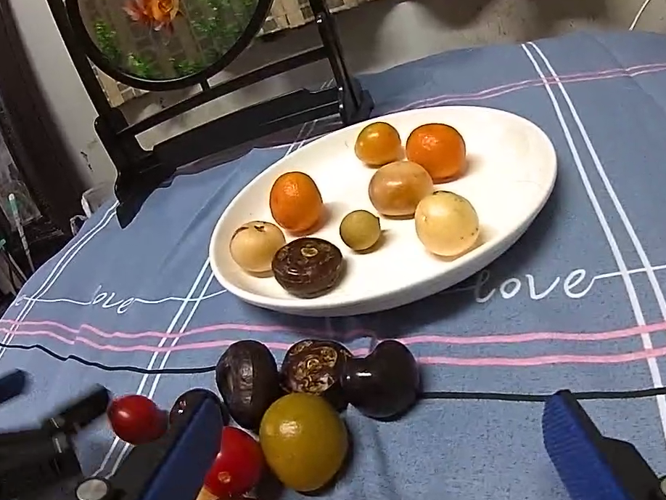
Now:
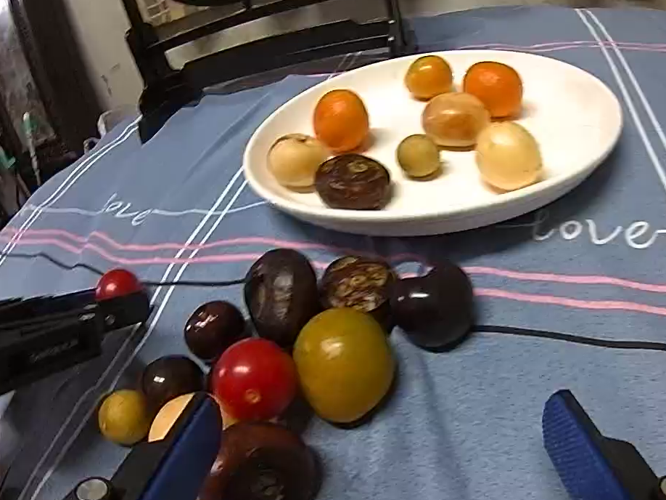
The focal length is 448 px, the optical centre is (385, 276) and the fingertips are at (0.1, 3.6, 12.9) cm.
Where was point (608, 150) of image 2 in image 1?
[543, 200]
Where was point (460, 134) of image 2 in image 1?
[404, 204]
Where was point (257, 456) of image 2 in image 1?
out of view
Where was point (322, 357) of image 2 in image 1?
[281, 439]
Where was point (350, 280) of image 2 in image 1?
[306, 363]
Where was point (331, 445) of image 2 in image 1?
out of view
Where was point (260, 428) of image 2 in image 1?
out of view
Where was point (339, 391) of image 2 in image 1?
[300, 465]
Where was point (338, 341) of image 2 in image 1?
[294, 424]
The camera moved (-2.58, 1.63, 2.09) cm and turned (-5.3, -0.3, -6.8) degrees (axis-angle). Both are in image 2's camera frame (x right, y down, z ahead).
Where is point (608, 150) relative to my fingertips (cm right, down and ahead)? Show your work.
Same point in image 1: (543, 200)
Lens distortion: too large to triangulate
Estimated depth ≈ 20.6 cm
Right of the camera ≈ 11.6 cm
Down from the camera ≈ -6.6 cm
Offset = (right, down, depth) - fingertips = (11.6, -6.6, 20.6) - (0.1, 3.6, 12.9) = (11.5, -10.2, 7.7) cm
Would the fingertips close on that exact spot? no
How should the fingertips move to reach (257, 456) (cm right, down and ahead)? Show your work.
Same point in image 1: out of view, so can't triangulate
Estimated depth ≈ 12.9 cm
Right of the camera ≈ -4.0 cm
Down from the camera ≈ 5.7 cm
Offset = (right, down, depth) - fingertips = (-4.0, 5.7, 12.9) - (0.1, 3.6, 12.9) = (-4.1, 2.1, 0.0) cm
Would the fingertips close on that exact spot? no
